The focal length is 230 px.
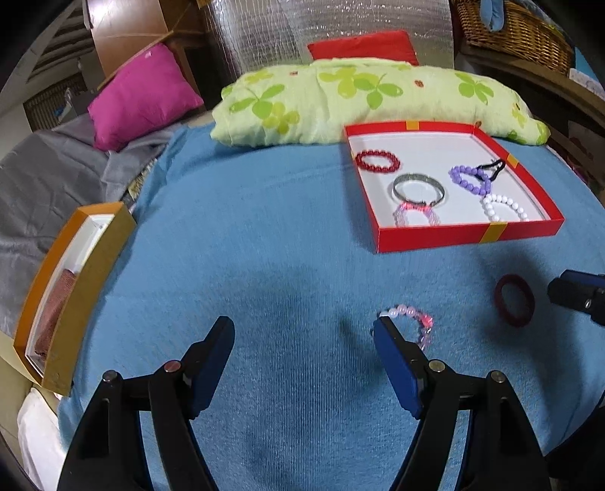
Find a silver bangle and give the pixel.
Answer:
(418, 189)

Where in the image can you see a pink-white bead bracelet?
(414, 322)

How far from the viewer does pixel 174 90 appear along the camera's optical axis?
485 millimetres

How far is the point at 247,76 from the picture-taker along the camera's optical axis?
0.411m

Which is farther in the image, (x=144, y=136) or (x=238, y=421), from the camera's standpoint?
(x=144, y=136)

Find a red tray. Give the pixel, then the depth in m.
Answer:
[469,238], 0.179 m

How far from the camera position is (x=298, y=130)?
364 millimetres

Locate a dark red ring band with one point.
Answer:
(515, 300)

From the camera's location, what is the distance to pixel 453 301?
160 millimetres

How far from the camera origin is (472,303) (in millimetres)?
154

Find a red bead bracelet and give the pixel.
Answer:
[378,162]

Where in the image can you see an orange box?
(72, 287)

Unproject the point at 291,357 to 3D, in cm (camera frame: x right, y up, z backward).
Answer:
(-0.8, -7.5, -16.6)

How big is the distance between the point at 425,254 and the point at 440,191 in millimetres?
101

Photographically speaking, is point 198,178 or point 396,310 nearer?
point 396,310

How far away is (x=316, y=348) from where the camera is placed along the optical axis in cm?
16.7

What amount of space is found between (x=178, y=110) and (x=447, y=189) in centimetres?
73.0

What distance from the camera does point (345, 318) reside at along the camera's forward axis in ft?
0.577

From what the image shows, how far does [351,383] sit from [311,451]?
6.0 centimetres

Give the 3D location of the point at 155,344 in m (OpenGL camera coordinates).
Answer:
(-0.153, -0.089, -0.195)

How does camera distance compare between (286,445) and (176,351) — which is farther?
(176,351)

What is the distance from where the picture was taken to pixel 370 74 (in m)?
0.318

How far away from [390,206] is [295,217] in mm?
108
